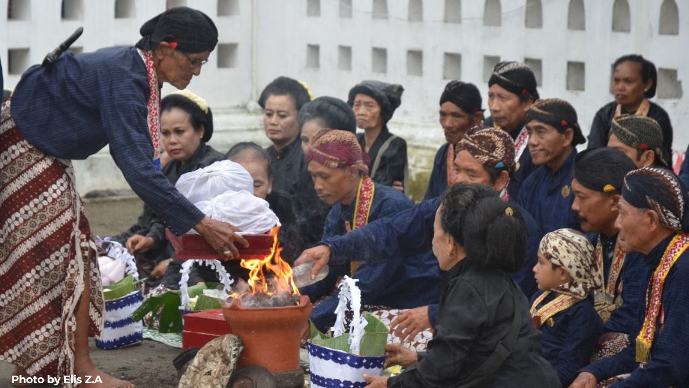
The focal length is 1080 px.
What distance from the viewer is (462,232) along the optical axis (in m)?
4.11

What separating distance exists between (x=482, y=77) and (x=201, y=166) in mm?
3505

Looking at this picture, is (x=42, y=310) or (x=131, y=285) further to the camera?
(x=131, y=285)

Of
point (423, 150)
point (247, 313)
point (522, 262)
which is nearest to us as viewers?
point (522, 262)

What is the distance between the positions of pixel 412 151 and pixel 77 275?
18.3 feet

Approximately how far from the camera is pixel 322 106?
24.6 ft

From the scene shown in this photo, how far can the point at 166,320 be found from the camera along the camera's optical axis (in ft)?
20.6

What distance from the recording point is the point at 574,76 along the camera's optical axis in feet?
29.3

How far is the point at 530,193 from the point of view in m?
6.53

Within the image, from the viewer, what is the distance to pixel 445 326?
12.8ft

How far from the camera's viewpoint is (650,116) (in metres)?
7.47

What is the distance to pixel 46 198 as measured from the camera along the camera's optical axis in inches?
197

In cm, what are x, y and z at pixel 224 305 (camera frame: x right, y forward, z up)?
(-55, 495, -51)

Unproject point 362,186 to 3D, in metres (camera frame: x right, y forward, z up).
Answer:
(0.10, 5.92, 0.04)

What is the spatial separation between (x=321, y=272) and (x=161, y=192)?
943 millimetres

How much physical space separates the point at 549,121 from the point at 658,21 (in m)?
2.12

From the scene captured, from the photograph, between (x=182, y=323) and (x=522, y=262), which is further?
(x=182, y=323)

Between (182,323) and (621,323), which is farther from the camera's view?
(182,323)

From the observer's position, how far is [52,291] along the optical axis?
504cm

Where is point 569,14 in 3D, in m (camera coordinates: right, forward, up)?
(1.85, 8.86, 1.47)

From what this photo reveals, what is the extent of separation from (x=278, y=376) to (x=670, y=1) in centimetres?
474

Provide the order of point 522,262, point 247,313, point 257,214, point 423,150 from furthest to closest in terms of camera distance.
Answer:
point 423,150 → point 257,214 → point 247,313 → point 522,262

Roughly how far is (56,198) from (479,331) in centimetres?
217
